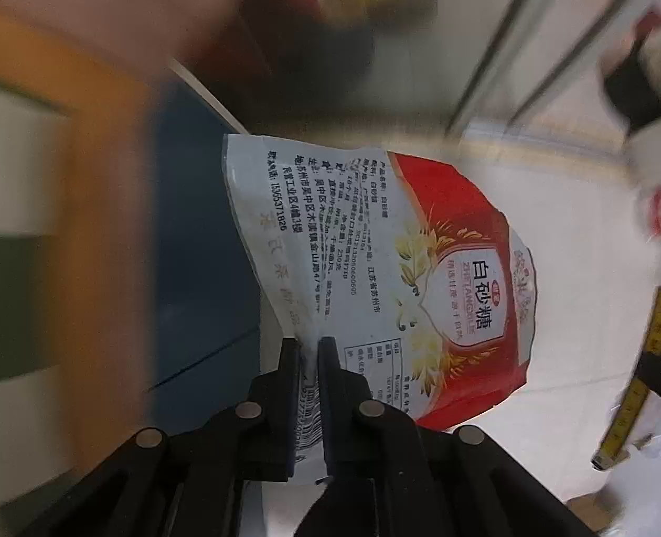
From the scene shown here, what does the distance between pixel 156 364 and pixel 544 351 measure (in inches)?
34.94

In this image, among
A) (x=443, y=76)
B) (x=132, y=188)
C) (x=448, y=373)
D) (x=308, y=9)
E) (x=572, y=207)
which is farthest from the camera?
(x=572, y=207)

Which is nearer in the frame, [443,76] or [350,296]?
[350,296]

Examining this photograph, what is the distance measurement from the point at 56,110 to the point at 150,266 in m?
0.203

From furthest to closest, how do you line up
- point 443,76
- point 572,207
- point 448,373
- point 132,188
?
1. point 572,207
2. point 443,76
3. point 132,188
4. point 448,373

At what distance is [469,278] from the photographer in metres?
0.149

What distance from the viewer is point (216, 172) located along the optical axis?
1.513ft

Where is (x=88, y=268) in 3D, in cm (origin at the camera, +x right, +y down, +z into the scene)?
(-16.0, 0.1, 17.0)

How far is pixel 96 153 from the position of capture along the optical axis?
165mm

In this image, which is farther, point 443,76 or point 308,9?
point 443,76

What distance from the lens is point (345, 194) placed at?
0.449ft

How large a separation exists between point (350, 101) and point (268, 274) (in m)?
0.629

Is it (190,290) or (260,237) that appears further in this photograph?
(190,290)

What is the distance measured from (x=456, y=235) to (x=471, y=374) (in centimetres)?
7.1

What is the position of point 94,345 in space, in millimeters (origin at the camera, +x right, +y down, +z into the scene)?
(-163, 56, 175)

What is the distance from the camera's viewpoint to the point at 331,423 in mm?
76

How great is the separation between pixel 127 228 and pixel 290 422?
0.688 ft

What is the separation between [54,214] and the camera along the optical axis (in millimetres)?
138

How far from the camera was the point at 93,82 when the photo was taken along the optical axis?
14.0 centimetres

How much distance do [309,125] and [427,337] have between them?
0.732 metres

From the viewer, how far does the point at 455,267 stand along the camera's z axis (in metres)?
0.148

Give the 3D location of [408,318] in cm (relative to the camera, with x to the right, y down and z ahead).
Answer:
(3.5, 2.2, 13.8)

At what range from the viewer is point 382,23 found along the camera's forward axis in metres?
0.360
